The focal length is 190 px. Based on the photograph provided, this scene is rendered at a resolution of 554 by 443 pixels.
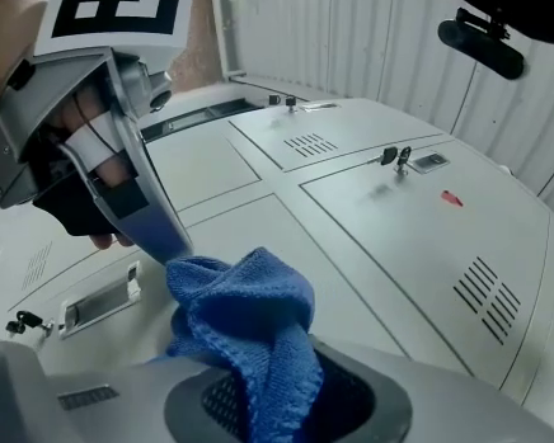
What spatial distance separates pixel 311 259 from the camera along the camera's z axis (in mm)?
145

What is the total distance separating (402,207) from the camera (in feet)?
0.59

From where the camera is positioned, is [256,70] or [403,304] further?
[256,70]

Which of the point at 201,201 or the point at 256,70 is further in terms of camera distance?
the point at 256,70

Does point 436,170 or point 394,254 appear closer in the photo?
point 394,254

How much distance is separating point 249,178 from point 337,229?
0.12m

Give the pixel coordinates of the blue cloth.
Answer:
(254,347)

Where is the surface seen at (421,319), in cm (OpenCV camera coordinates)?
(10.0, 6.7, 10.2)

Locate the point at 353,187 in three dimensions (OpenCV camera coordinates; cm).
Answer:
(8.6, -4.0, 20.6)

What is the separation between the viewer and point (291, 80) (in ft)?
8.19

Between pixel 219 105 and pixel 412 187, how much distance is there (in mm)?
4027

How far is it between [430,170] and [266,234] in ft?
0.83

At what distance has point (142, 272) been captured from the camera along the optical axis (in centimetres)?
14.8

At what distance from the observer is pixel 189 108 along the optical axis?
10.516 ft

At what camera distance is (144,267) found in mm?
152

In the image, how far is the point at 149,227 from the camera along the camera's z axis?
10.4 centimetres

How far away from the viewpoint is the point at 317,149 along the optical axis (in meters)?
0.27

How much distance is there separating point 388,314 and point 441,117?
5.522 feet
